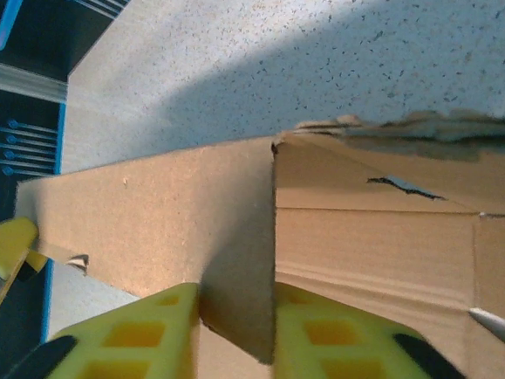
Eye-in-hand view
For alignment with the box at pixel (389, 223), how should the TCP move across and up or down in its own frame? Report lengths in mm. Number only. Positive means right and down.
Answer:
96, 46
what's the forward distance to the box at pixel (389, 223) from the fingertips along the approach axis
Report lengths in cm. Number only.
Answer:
10.3
